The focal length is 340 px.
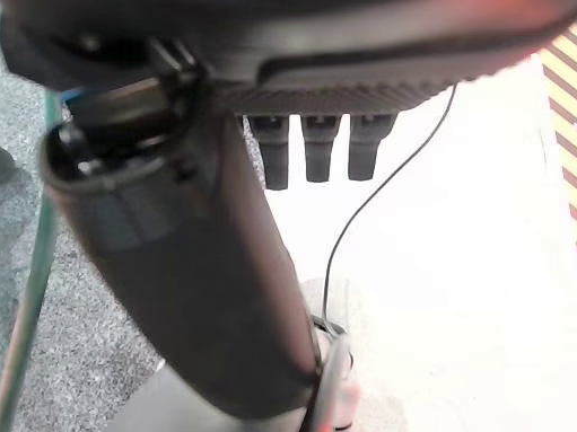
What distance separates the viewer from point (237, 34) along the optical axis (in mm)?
48

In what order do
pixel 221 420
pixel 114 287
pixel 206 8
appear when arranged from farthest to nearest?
1. pixel 221 420
2. pixel 114 287
3. pixel 206 8

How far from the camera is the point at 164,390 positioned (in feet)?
0.440

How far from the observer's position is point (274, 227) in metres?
0.082

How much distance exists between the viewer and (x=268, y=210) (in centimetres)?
7.8

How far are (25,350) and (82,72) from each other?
175 millimetres

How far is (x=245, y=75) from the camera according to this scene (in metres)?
0.054

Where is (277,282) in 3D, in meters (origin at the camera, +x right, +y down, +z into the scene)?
(-0.003, 0.016, 0.082)

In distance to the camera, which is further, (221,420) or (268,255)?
(221,420)

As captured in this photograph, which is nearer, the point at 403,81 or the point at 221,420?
the point at 403,81

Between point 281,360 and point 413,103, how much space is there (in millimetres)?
72

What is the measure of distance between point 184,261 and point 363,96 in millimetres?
47

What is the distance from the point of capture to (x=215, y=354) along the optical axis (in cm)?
8.3

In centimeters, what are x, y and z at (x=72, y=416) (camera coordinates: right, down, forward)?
(-28.1, 26.1, 44.4)

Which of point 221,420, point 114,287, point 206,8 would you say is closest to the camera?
point 206,8

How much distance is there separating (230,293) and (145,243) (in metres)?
0.023

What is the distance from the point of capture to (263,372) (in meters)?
0.092

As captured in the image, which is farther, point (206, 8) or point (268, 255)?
point (268, 255)

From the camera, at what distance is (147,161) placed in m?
0.054

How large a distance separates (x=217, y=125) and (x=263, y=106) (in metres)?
0.012

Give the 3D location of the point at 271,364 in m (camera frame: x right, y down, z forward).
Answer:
(-0.005, 0.040, 0.092)

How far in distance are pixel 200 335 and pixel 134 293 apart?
19 mm

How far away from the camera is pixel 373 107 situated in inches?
2.75
